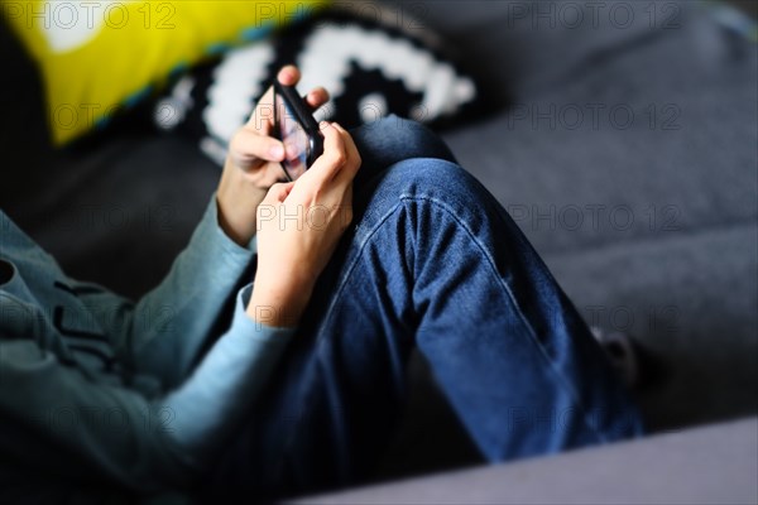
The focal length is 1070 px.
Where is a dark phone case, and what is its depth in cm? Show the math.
Location: (301, 119)
Endpoints: (276, 80), (315, 160)
Apparent size = sqrt((315 - 276)^2 + (160 - 80)^2) = 89 px
Physical size: about 8.1 cm
Distance = focal length * physical size / apparent size = 1070 * 8.1 / 89 = 97.4 cm
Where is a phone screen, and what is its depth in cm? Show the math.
Location: (292, 139)
Endpoints: (278, 94), (300, 176)
Apparent size = sqrt((300 - 278)^2 + (176 - 94)^2) = 85 px
Physical size: about 7.8 cm
Distance = focal length * physical size / apparent size = 1070 * 7.8 / 85 = 98.2 cm
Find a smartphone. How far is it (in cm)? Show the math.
Location: (296, 131)
Endpoints: (278, 81), (305, 172)
Apparent size = sqrt((305 - 278)^2 + (172 - 81)^2) = 95 px
Physical size: about 8.7 cm
Distance = focal length * physical size / apparent size = 1070 * 8.7 / 95 = 98.0 cm
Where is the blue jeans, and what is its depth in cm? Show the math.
Location: (439, 311)
Endpoints: (211, 485), (541, 261)
Apparent size = sqrt((541 - 211)^2 + (485 - 261)^2) = 399 px
Physical size: about 39.2 cm
Distance = focal length * physical size / apparent size = 1070 * 39.2 / 399 = 105.1 cm
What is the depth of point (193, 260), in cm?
105.7
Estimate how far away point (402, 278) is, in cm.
98.8
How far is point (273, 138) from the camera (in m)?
1.014
